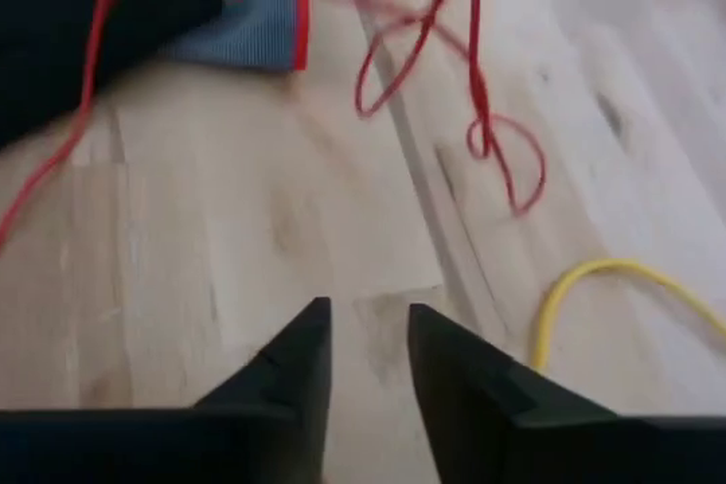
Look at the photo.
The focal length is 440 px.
Where does the glove at column 14, row 92 sit, left or right, with respect to the gripper?

Left.

How far in the gripper's pointing direction does the glove at column 14, row 92 lie beyond the fingertips?

6.5 cm.

up or down in the picture so the gripper points at the glove at column 14, row 92

Up.

